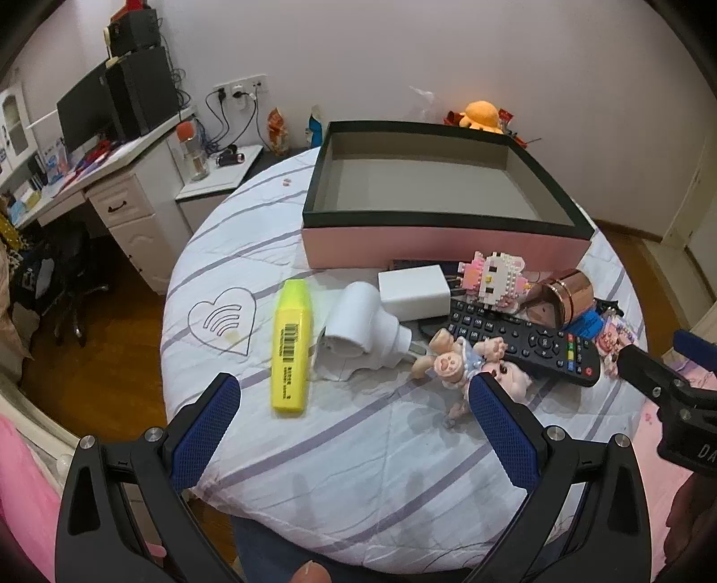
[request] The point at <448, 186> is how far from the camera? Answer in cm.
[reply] 31.6 cm
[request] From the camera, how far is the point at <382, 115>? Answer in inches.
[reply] 39.8 in
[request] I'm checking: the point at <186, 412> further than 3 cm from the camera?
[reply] yes
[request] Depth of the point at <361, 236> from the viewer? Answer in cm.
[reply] 21.2 cm
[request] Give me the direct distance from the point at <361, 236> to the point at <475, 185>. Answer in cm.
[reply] 21.3 cm
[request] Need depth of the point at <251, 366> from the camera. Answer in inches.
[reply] 7.3 in
